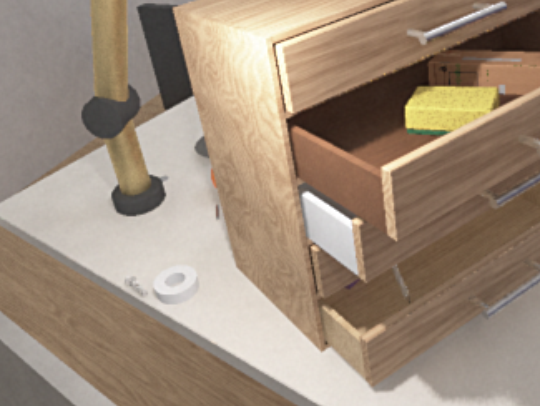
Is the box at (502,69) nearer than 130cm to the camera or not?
Yep
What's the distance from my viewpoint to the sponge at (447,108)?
65.6cm
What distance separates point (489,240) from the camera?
89.6cm
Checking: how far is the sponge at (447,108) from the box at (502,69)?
12.2cm
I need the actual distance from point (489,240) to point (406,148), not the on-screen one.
30.6cm
